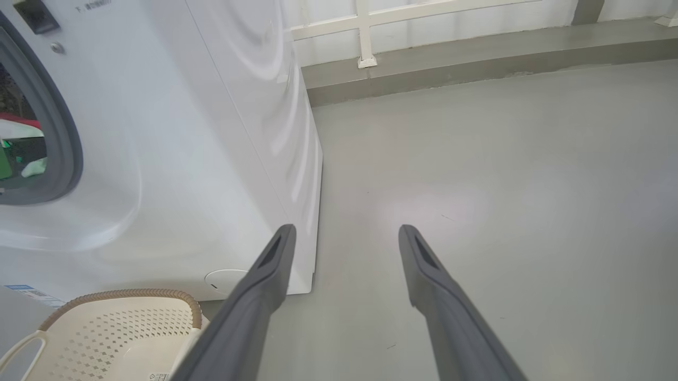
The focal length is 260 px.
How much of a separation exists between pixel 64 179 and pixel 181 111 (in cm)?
20.2

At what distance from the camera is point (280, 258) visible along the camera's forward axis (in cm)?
8.6

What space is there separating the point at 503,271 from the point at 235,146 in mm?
470

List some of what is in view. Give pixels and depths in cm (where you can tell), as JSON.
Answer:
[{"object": "washing machine", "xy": [185, 133], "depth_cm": 22.0}, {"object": "clothes", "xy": [16, 119]}, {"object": "basket", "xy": [122, 293], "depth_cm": 38.7}]

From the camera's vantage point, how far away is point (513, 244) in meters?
0.483

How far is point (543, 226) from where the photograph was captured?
494 mm

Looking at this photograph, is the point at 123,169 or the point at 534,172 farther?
the point at 534,172

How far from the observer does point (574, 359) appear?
0.346 meters

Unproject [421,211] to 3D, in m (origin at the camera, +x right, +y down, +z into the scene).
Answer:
(0.184, -0.001, 0.576)

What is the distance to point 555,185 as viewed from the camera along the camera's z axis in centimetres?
55.2

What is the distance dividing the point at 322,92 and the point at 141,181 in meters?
0.857

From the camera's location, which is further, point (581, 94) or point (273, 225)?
point (581, 94)

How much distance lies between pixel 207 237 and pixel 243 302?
0.975 ft

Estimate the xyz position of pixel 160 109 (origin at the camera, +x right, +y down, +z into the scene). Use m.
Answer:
(-0.142, -0.083, 0.204)

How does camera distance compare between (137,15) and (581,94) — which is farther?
(581,94)

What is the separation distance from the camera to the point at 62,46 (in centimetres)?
18.4

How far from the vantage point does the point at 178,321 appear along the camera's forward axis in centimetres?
43.5

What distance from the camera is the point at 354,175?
0.700m
